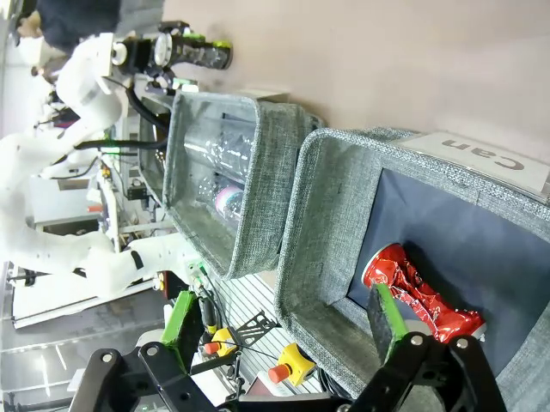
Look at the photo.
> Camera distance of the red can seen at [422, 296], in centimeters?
~24.4 centimeters
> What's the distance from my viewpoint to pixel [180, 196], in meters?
~0.577 meters
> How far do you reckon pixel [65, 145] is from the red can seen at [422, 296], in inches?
~27.7 inches
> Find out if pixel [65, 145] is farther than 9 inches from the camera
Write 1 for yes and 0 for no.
1
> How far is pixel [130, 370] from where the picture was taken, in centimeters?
~8.6 centimeters
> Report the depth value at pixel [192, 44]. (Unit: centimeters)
~46.4 centimeters
